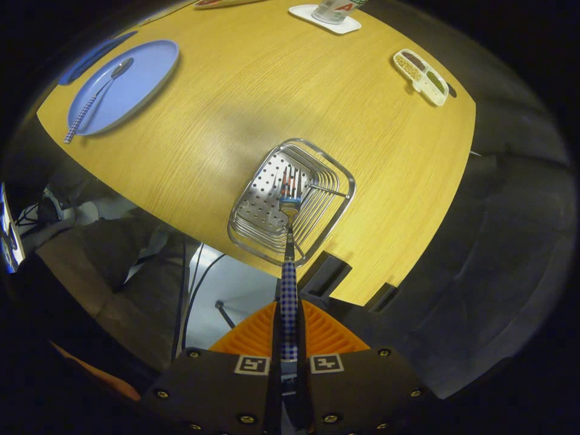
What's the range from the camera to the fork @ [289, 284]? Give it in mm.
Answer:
Approximately 143 millimetres.
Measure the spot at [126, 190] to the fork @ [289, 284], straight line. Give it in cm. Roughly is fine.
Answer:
approx 26 centimetres
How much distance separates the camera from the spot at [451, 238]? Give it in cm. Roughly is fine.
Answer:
Depth: 37 centimetres.
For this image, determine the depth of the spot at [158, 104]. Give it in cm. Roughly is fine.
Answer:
Its depth is about 18 centimetres.
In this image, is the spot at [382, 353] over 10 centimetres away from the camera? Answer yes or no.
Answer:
no
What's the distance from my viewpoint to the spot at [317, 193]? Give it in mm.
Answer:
Roughly 257 millimetres from the viewpoint.
